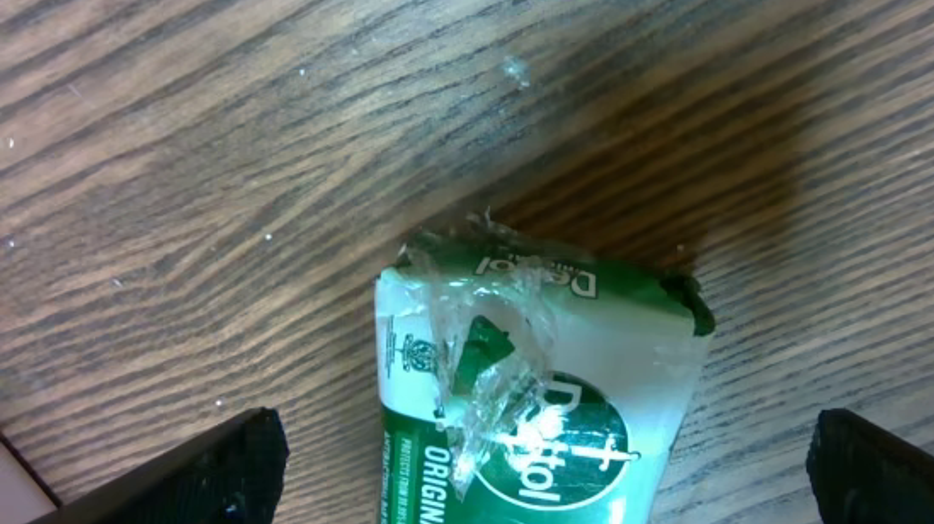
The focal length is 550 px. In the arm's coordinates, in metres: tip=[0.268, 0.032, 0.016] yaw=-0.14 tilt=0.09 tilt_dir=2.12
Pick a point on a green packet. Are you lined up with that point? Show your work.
Green packet: at (541, 341)
Going straight down, the gripper lands at: (538, 440)
Gap right in the image ≈ 0.000 m
Gap up in the image ≈ 0.019 m
Image right, in the arm's axes = (cos(yaw), sin(yaw)) = (cos(-0.14), sin(-0.14)) = (0.990, -0.140)
Image up, in the arm's axes = (-sin(yaw), cos(yaw)) = (0.140, 0.990)
Move = gap right × image right + gap up × image up = 0.000 × (0.990, -0.140) + 0.019 × (0.140, 0.990) = (0.003, 0.019) m
Target = tip + move = (0.268, 0.032) + (0.003, 0.019) = (0.271, 0.051) m
Length of the move = √(0.003² + 0.019²) = 0.019 m
Lined up (within 0.02 m)? 0.019 < 0.02, so yes
